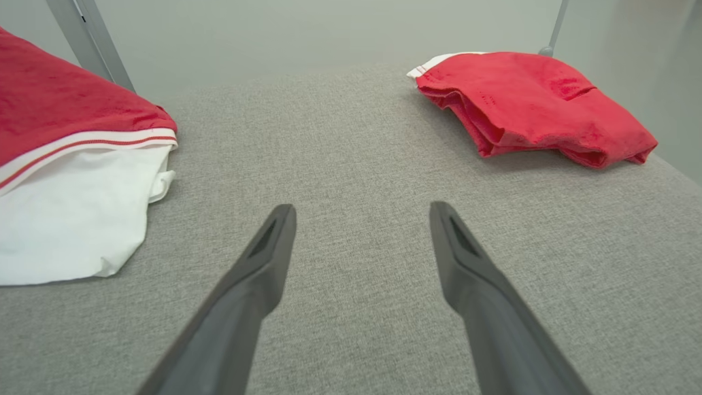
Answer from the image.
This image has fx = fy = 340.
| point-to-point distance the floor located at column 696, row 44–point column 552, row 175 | 306 centimeters |
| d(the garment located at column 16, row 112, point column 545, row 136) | 38 centimeters |
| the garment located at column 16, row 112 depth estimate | 23 centimeters |
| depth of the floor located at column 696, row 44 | 213 centimeters |
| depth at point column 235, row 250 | 20 centimeters |
